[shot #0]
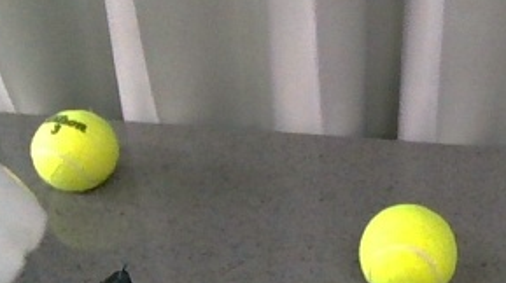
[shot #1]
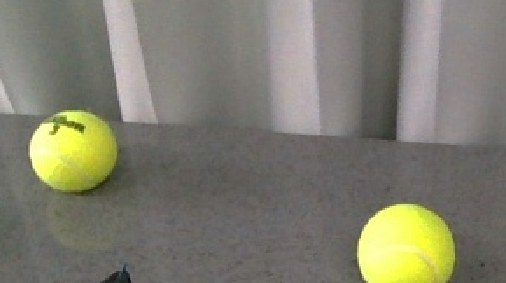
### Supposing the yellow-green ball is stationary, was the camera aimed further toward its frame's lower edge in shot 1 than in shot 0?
No.

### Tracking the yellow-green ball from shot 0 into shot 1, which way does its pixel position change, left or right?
Right.

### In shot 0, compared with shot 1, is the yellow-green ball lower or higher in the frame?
Higher.

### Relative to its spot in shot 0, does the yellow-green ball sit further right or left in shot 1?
Right.

